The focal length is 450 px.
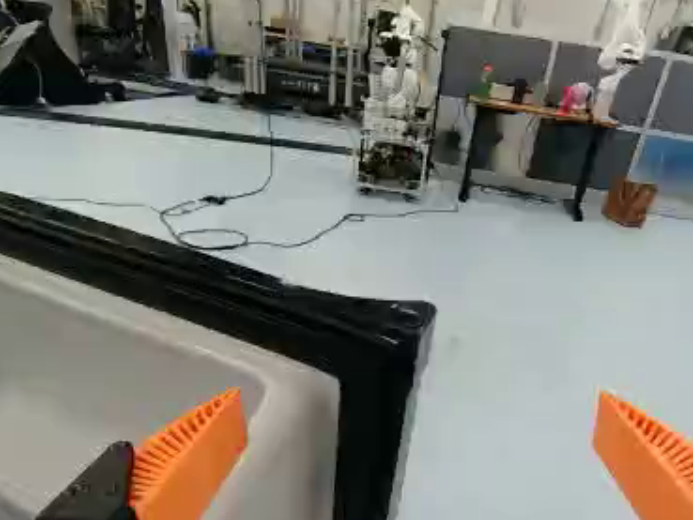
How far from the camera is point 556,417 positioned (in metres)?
1.32

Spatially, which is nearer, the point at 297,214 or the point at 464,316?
the point at 464,316

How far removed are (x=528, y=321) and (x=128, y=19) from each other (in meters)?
7.81

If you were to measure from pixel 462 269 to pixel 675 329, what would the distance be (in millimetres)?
1049

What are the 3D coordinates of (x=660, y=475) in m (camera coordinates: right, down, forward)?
(0.093, 0.064, 0.115)

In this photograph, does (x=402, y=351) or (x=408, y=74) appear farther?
(x=408, y=74)

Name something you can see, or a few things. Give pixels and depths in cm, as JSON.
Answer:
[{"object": "white inner liner", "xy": [275, 479], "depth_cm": 23.1}]

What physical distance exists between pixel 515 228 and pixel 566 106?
1000 mm

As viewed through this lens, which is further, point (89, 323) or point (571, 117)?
point (571, 117)

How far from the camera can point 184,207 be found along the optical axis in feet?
9.40

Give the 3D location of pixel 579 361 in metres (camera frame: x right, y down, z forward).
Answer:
(0.904, 0.395, 1.602)

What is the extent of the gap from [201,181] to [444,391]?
2.51m

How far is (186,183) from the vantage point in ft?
10.78

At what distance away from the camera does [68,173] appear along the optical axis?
3.29 meters

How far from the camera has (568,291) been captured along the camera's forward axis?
2.13 m

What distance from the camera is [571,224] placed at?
123.49 inches

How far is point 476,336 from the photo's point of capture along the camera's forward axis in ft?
5.69

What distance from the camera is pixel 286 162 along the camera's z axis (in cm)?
401.9
